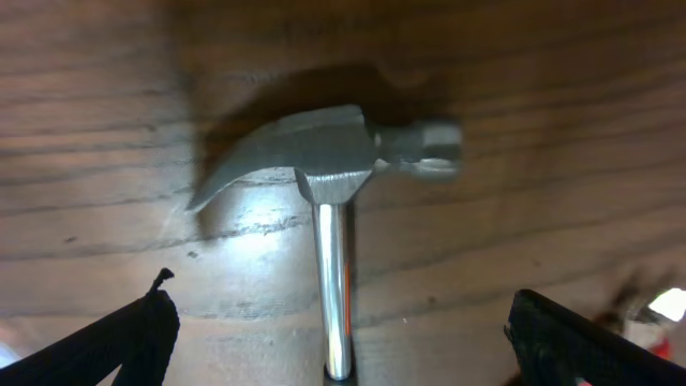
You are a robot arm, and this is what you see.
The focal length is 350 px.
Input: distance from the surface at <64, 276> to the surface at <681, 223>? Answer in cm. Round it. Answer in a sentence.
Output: That's roughly 20 cm.
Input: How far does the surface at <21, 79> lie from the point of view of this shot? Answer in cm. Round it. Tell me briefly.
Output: 8 cm from the camera.
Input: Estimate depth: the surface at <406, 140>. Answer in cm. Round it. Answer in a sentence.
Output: That's 8 cm.
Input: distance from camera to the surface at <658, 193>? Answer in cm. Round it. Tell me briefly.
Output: 10 cm.
